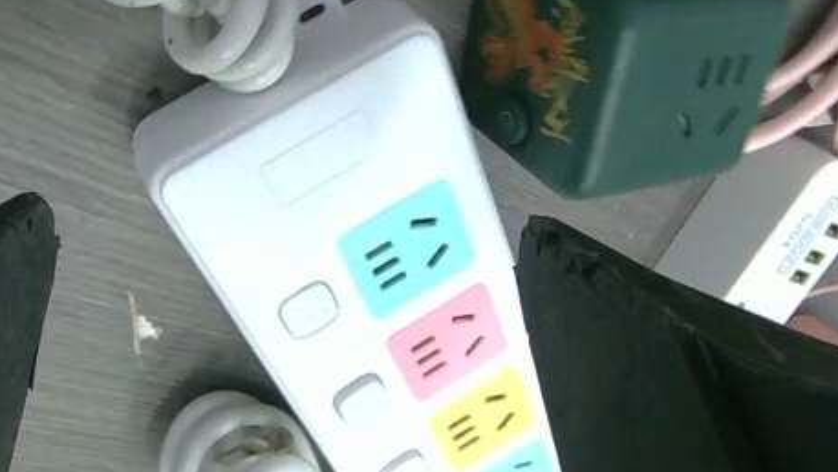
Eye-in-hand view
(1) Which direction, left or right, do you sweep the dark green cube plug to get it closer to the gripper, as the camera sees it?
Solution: Left
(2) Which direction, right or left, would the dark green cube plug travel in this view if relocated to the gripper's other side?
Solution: Left
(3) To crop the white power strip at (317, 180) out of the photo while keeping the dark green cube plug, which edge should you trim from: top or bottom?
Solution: Bottom
